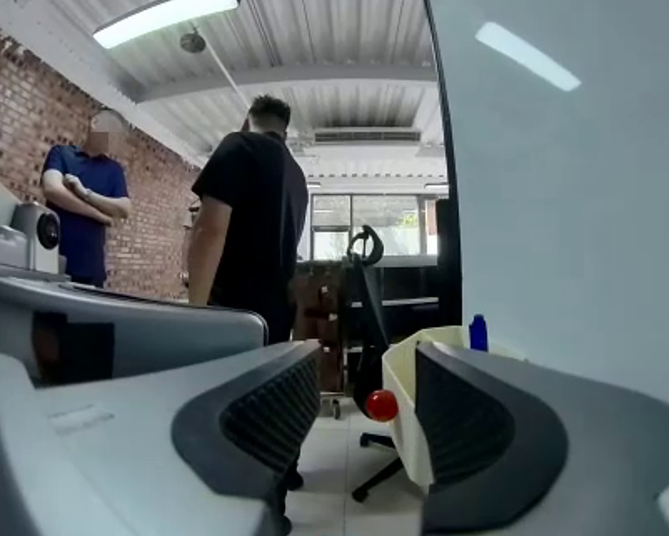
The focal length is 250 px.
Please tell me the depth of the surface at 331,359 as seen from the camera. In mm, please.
1562 mm
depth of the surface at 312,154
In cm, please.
322.3 cm
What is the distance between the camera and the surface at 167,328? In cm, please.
8.0 cm
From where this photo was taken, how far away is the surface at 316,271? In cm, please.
157.1 cm
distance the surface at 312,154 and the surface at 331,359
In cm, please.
269.8 cm
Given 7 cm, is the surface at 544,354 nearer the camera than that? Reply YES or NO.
NO
